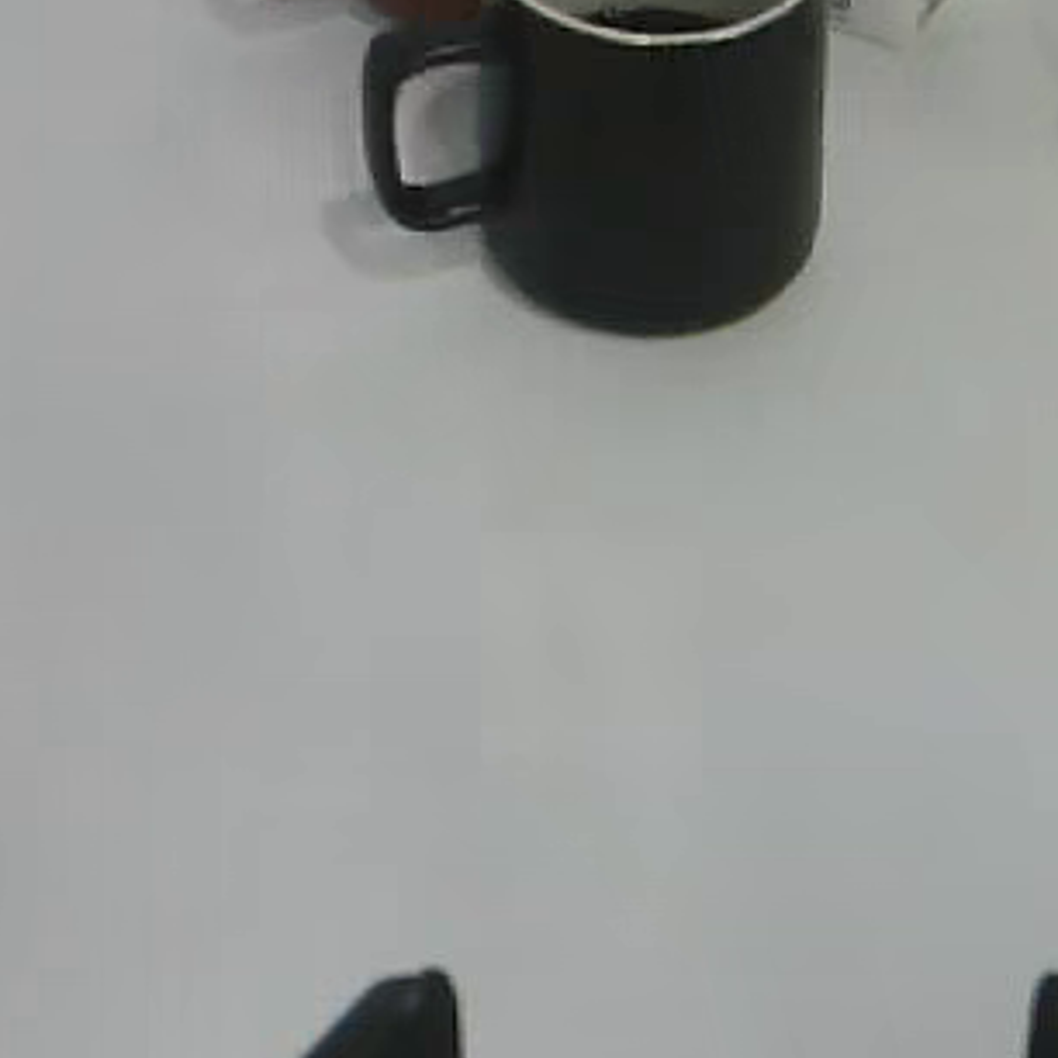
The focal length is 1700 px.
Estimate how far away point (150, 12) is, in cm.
50.3
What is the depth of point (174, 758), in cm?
35.1
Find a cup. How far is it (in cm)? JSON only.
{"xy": [644, 50], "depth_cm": 36.9}
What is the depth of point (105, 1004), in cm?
31.8
